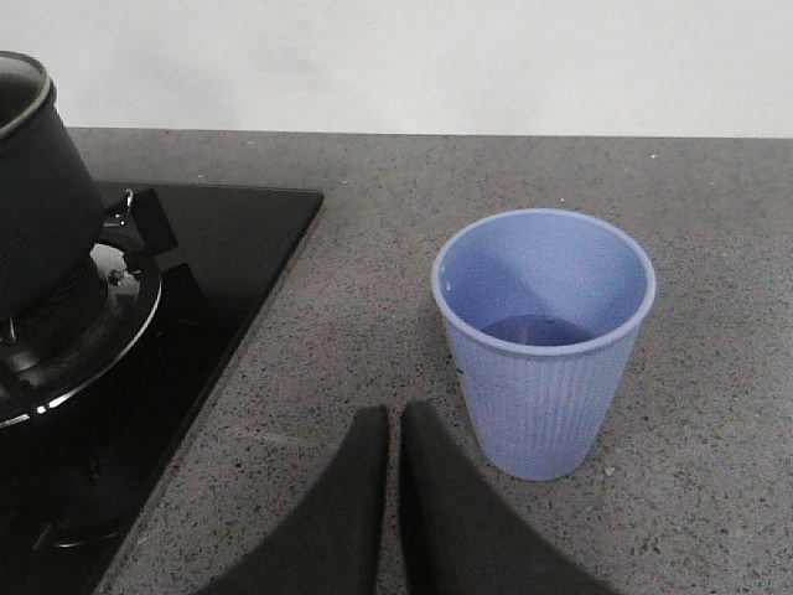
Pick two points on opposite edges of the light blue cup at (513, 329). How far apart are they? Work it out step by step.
Physical size ≈ 7.8 cm
Opposite edges: (434, 295), (622, 376)
Size in pixels = √((622 − 434)² + (376 − 295)²) = 205 px
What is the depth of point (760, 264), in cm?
36.8
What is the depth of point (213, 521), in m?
0.288
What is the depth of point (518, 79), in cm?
48.9
